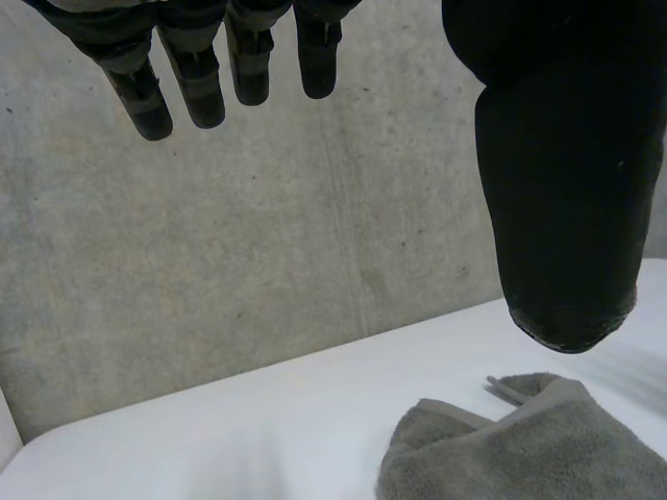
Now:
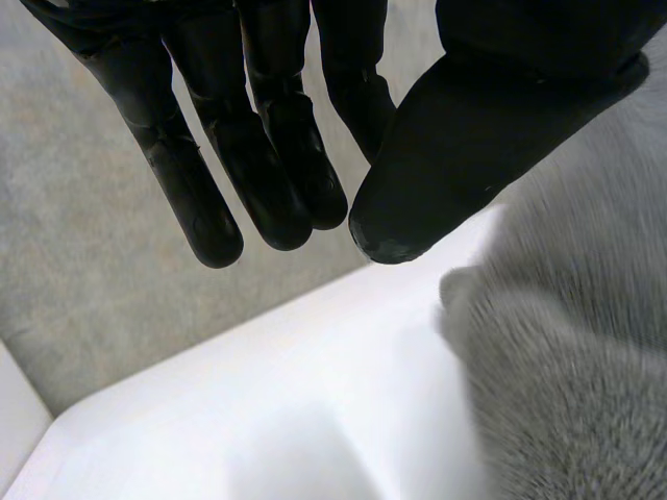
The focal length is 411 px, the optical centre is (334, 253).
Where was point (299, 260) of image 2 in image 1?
[299, 321]
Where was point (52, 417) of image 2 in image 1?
[22, 442]
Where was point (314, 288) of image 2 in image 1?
[309, 351]
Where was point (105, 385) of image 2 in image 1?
[82, 417]
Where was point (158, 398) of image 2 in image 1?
[132, 448]
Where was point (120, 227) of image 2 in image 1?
[129, 263]
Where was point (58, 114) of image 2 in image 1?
[93, 147]
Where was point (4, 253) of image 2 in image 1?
[12, 271]
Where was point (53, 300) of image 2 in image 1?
[49, 324]
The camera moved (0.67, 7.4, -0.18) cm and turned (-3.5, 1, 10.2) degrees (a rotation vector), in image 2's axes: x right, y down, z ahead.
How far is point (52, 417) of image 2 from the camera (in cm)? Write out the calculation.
In image 1: (22, 442)
Lens distortion: small
Without the rotation = (22, 442) rotated by (3.5, -1, -10.2) degrees = (56, 466)
Disparity in y = 466 − 417 = 49 px
Pixels from centre = 466 − 253 = 213 px
Depth = (focal length × move down − pixels from centre × move ahead) ÷ disparity = (411 × 7.4 − 213 × (-0.18)) ÷ 49 = (3041.4 − (-38.34)) ÷ 49 = 3079.74 ÷ 49 = 62.9 cm
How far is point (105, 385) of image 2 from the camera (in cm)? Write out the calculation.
In image 1: (82, 417)
Lens distortion: small
Without the rotation = (82, 417) rotated by (3.5, -1, -10.2) degrees = (109, 432)
Disparity in y = 432 − 385 = 47 px
Pixels from centre = 432 − 253 = 179 px
Depth = (focal length × move down − pixels from centre × move ahead) ÷ disparity = (411 × 7.4 − 179 × (-0.18)) ÷ 47 = (3041.4 − (-32.22)) ÷ 47 = 3073.62 ÷ 47 = 65.4 cm
